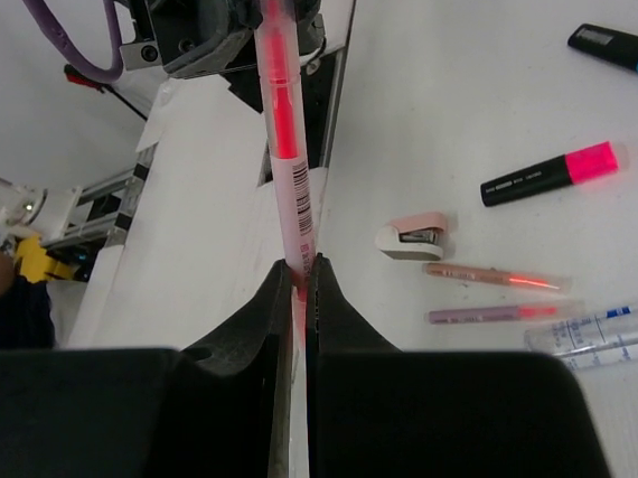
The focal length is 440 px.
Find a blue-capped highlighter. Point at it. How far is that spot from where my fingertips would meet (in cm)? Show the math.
Where the fingertips would meet: at (305, 269), depth ≈ 14.9 cm
Blue-capped highlighter: at (627, 49), depth ≈ 35.9 cm
Forward = object depth - fingertip depth = 35.9 - 14.9 = 21.0 cm
Right of the fingertips ≈ 25.6 cm
Down from the fingertips ≈ -15.2 cm
Straight-line distance = √(forward² + right² + down²) = √(21.0² + 25.6² + (-15.2)²) = 36.4 cm
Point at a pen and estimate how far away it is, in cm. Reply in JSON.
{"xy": [279, 109], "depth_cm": 10.5}
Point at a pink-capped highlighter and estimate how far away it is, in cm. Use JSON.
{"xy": [549, 172], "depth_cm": 36.0}
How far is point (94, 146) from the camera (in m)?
1.550
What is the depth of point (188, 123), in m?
0.904
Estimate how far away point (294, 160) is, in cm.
11.2
